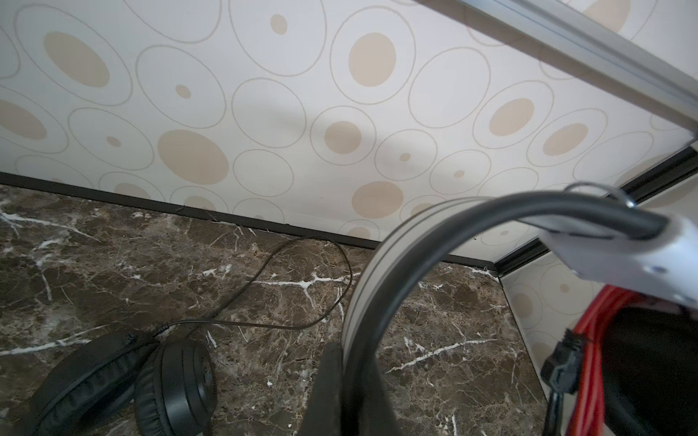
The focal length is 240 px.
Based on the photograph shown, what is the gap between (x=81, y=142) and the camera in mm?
373

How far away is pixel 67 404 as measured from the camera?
220 mm

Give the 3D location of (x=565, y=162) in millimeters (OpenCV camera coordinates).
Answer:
(379, -89, 421)

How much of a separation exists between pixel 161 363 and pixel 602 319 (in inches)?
14.15

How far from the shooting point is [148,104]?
334mm

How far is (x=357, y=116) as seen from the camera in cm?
35.4

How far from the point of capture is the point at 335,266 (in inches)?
19.29

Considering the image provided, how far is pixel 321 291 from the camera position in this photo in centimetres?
45.3

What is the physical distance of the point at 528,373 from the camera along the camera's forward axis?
0.501m

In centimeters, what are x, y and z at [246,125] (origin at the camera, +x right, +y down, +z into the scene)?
(-14.8, -12.8, 36.2)

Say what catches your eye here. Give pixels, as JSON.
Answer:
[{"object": "stiff headband", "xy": [371, 278]}]

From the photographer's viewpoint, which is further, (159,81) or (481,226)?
(159,81)

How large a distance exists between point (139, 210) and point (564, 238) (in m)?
0.553

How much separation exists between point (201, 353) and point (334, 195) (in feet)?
1.010

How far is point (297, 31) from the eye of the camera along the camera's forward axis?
0.273 meters

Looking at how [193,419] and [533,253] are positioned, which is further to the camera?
[533,253]

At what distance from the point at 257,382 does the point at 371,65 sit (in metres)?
0.428

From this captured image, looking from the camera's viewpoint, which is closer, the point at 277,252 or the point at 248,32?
the point at 248,32
